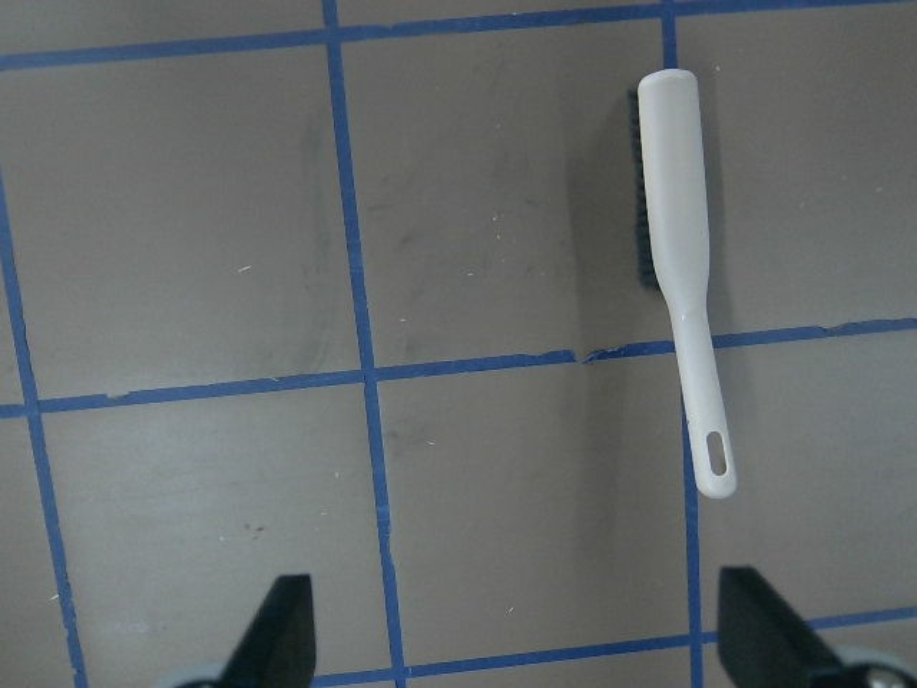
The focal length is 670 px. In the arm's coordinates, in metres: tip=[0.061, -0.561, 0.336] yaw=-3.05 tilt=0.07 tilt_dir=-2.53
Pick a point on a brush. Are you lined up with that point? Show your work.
Brush: pixel (669, 161)
Where the gripper would land: (455, 393)
Offset right in the image: about 0.139 m
Offset up in the image: about 0.154 m
Image right, in the arm's axes = (cos(yaw), sin(yaw)) = (cos(-3.05), sin(-3.05)) = (-0.996, -0.091)
Image up, in the arm's axes = (-sin(yaw), cos(yaw)) = (0.091, -0.996)
Move = offset right * image right + offset up * image up = 0.139 * (-0.996, -0.091) + 0.154 * (0.091, -0.996) = (-0.124, -0.166) m
Target = tip + move = (0.061, -0.561) + (-0.124, -0.166) = (-0.063, -0.727) m
Length of the move = sqrt((-0.124)^2 + (-0.166)^2) = 0.207 m
Lined up (within 0.02 m)? 0.207 >= 0.02, so no
